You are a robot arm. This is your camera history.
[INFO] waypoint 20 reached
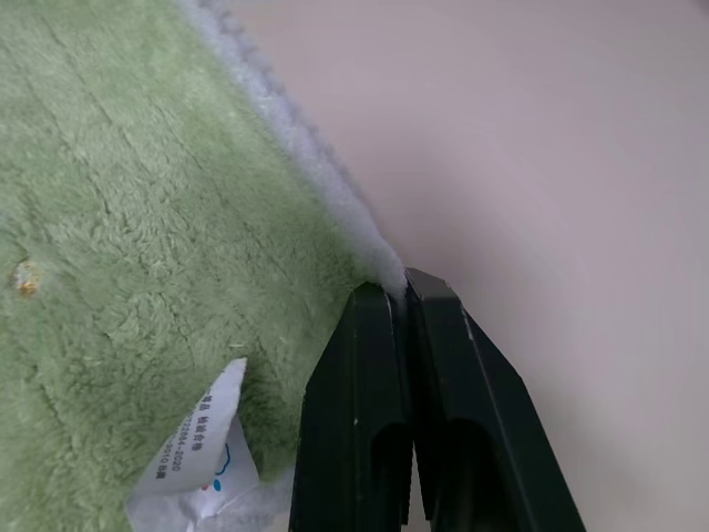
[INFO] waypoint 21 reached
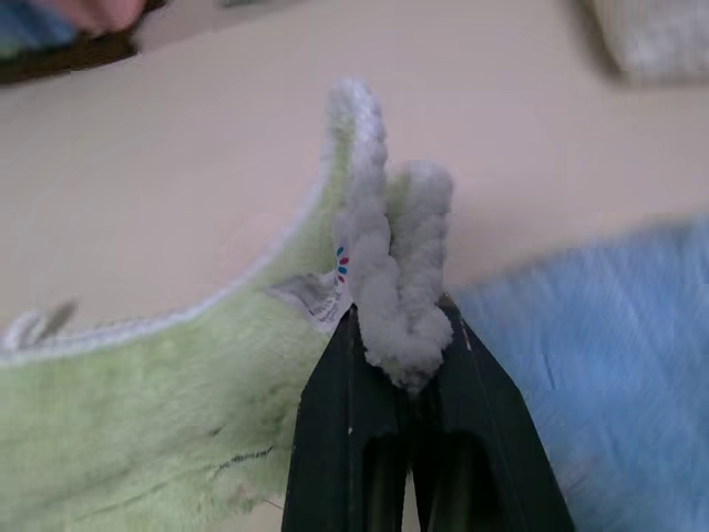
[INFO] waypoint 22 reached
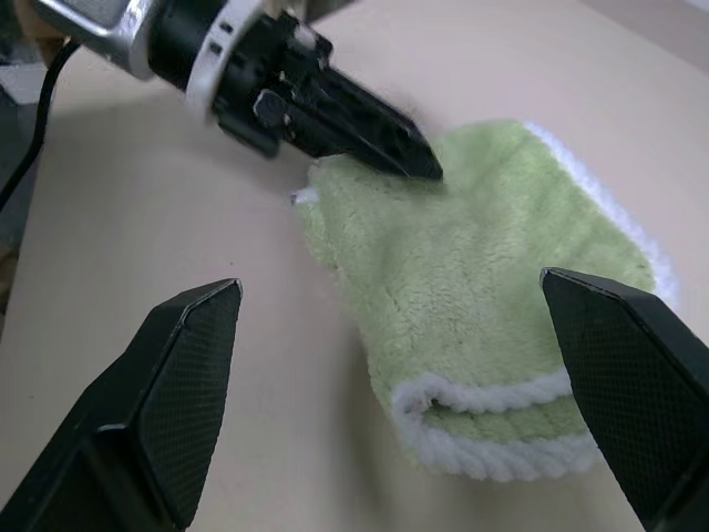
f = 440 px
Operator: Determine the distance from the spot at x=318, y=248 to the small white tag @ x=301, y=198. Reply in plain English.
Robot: Somewhere around 3 centimeters.
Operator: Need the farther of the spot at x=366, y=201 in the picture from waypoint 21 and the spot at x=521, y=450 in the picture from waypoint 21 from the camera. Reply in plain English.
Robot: My answer is the spot at x=366, y=201 in the picture from waypoint 21.
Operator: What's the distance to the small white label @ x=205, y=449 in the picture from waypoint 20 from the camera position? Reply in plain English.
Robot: About 8 centimeters from the camera.
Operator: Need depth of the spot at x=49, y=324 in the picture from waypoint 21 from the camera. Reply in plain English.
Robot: Roughly 25 centimeters.
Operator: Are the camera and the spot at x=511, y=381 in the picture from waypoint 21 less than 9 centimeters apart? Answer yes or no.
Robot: Yes.
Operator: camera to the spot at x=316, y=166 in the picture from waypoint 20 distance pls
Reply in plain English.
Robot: The spot at x=316, y=166 in the picture from waypoint 20 sits about 11 centimeters away.
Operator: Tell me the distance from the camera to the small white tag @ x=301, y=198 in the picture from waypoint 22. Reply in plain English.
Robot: Its depth is about 21 centimeters.
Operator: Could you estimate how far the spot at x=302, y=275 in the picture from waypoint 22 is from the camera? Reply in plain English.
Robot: That's 19 centimeters.
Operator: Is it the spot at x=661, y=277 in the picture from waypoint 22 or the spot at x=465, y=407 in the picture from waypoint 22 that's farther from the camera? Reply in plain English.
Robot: The spot at x=661, y=277 in the picture from waypoint 22.
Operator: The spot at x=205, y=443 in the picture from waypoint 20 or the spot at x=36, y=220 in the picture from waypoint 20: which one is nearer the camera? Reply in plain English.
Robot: I'd say the spot at x=205, y=443 in the picture from waypoint 20.
